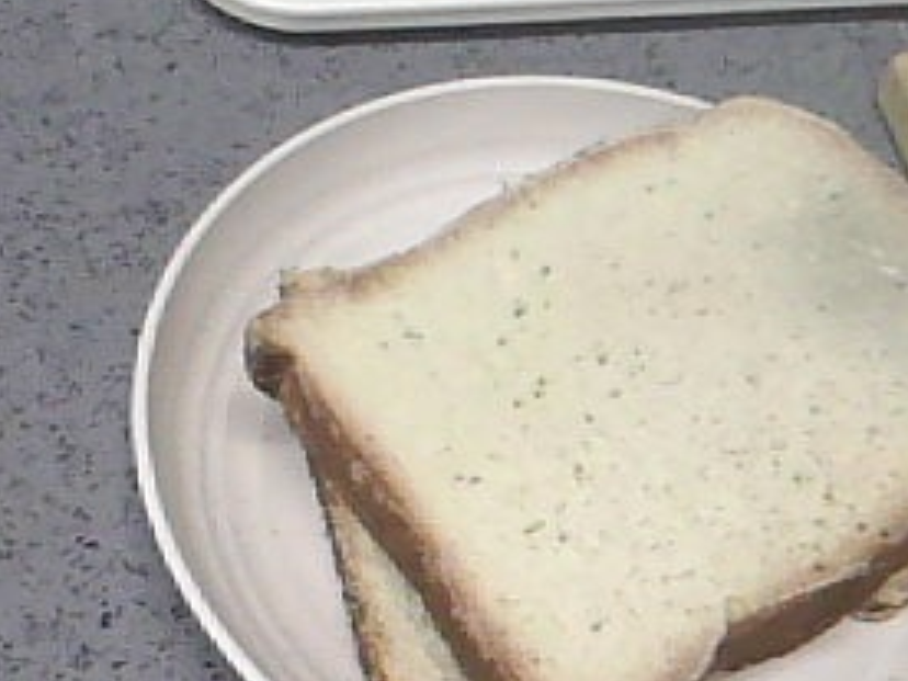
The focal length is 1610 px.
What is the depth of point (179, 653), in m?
0.32
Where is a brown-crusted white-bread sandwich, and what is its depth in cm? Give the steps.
Location: (649, 416)
Edge pixels: (521, 184), (828, 624)
Span in the image = √((828 − 521)² + (624 − 184)²) = 537 px
Actual span ≈ 10.6 cm
Depth = focal length × actual span ÷ span in the image = 1610 × 10.6 ÷ 537 = 31.8 cm
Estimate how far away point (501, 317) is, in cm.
31.4
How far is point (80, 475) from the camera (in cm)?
34.3
